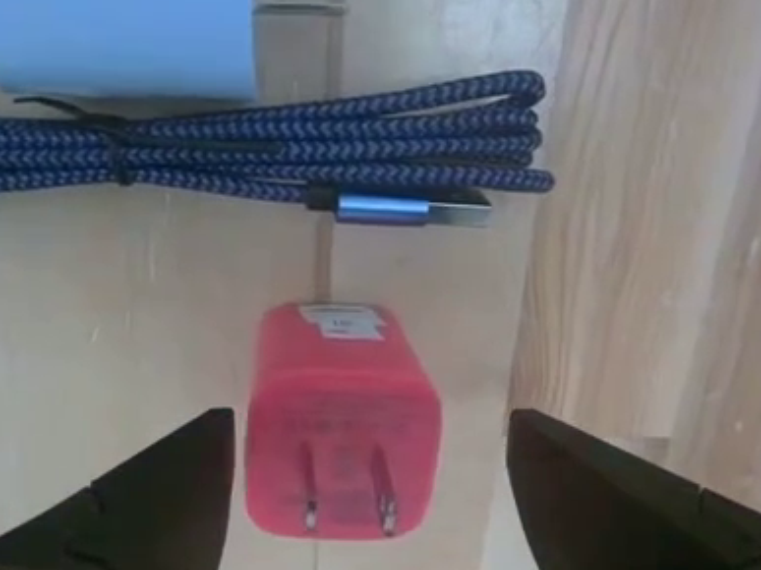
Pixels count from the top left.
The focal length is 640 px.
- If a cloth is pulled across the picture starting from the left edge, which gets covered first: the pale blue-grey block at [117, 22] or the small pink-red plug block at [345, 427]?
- the pale blue-grey block
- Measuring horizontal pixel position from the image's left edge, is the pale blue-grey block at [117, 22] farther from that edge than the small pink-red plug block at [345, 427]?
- no
